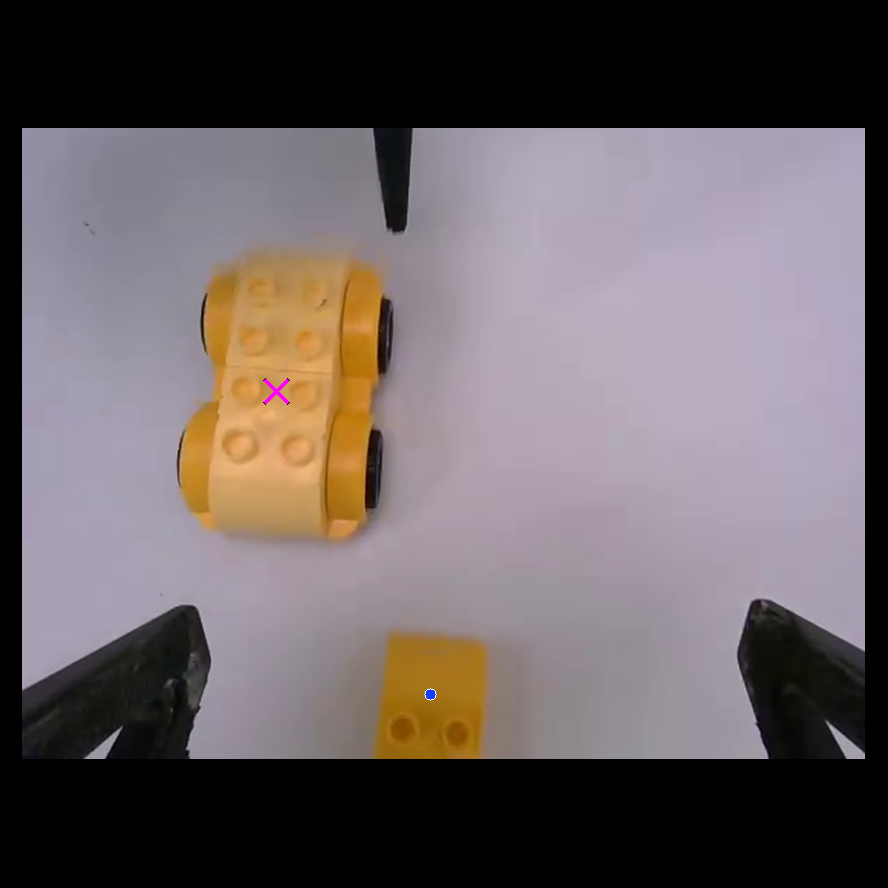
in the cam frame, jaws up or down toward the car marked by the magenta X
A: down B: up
B
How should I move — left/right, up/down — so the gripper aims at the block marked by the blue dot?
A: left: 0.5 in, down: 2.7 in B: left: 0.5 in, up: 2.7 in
A
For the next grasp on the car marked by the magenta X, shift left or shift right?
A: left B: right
A
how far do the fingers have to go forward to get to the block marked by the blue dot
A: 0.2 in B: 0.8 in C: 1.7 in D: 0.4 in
C
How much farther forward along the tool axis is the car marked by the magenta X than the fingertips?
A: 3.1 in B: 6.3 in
A
